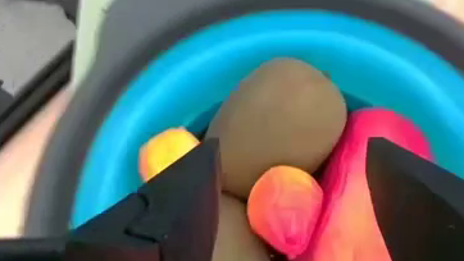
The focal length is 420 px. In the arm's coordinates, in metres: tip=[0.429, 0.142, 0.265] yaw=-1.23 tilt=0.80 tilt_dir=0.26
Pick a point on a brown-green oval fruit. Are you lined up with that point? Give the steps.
Brown-green oval fruit: pixel (277, 126)
Spot straight below the gripper: (268, 192)
Offset right in the picture ≈ 0.005 m
Offset up in the picture ≈ 0.027 m
Picture right, in the arm's axes = (cos(yaw), sin(yaw)) = (cos(-1.23), sin(-1.23)) = (0.334, -0.942)
Picture up, in the arm's axes = (-sin(yaw), cos(yaw)) = (0.942, 0.334)
Move = offset right × picture right + offset up × picture up = 0.005 × (0.334, -0.942) + 0.027 × (0.942, 0.334) = (0.027, 0.004) m
Goal = tip + move = (0.429, 0.142) + (0.027, 0.004) = (0.456, 0.146) m
Length of the move = √(0.027² + 0.004²) = 0.027 m
Lined up (within 0.02 m)? 0.027 ≥ 0.02, so no
